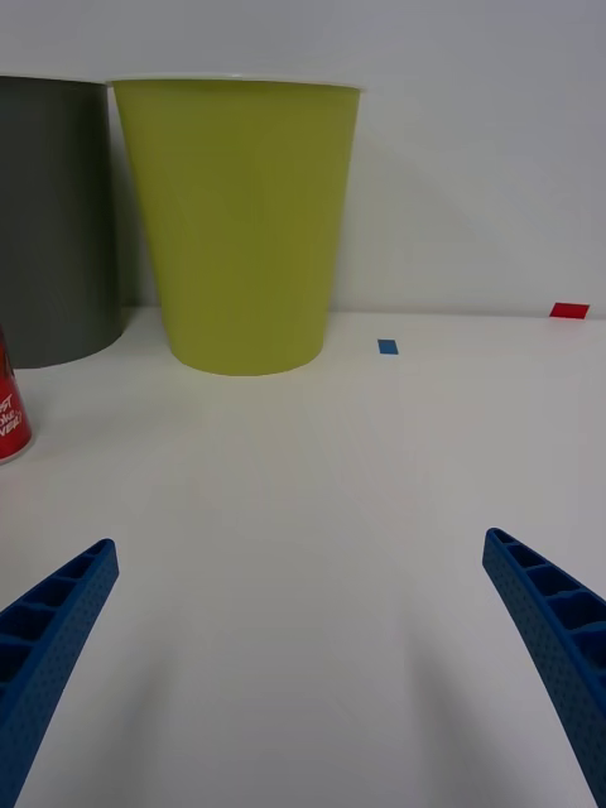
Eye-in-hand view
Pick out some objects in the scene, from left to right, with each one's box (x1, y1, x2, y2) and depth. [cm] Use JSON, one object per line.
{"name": "dark gray bin", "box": [0, 77, 121, 367], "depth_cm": 43.2}
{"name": "yellow-green bin", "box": [112, 78, 360, 375], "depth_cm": 35.8}

